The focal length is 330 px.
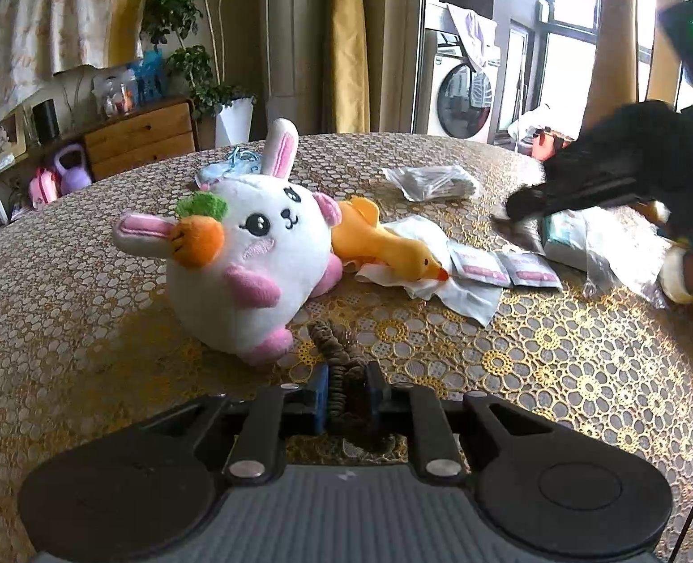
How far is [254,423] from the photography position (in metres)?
0.075

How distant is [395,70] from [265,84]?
0.643m

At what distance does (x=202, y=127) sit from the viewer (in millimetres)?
1362

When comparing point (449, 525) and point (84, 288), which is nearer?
point (449, 525)

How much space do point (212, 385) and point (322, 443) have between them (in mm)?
71

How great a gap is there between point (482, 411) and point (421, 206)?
0.287 m

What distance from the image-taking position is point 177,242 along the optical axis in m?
0.132

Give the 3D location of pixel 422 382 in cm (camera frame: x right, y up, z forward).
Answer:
(4.2, -5.6, 17.6)

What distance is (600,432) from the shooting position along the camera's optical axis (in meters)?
0.141

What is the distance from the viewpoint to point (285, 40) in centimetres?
125.3

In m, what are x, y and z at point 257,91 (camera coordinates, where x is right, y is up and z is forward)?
(-0.458, 0.986, 1.488)

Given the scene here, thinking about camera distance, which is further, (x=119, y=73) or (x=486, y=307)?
(x=119, y=73)

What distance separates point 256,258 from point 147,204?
0.298m

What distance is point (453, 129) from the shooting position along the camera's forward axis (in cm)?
173.5

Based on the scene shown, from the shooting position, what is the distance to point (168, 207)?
1.109 ft

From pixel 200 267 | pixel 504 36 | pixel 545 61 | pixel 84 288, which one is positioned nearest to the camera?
pixel 200 267

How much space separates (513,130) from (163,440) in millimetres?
2737

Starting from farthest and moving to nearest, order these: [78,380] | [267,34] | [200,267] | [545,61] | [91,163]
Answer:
[545,61]
[267,34]
[91,163]
[78,380]
[200,267]

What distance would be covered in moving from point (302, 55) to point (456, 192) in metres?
1.391

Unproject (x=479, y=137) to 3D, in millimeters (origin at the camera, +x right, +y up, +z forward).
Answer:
(847, 925, 1887)

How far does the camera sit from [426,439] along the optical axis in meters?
0.071

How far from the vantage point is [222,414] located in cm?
8.2

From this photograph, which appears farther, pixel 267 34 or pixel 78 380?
pixel 267 34
